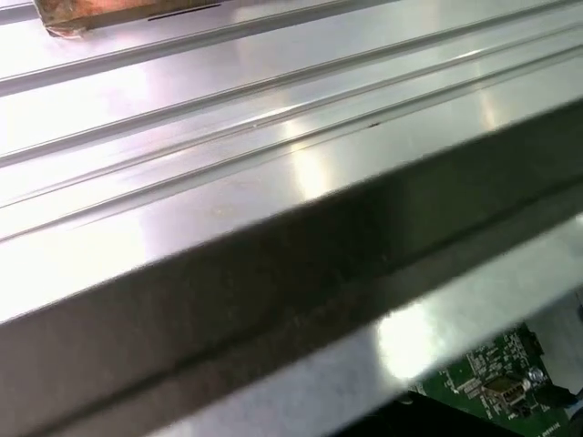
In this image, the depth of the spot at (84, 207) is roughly 18.6 cm.
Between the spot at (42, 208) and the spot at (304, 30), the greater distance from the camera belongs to the spot at (304, 30).
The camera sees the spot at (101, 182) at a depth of 18.9 cm.
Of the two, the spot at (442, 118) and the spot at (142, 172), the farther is the spot at (442, 118).
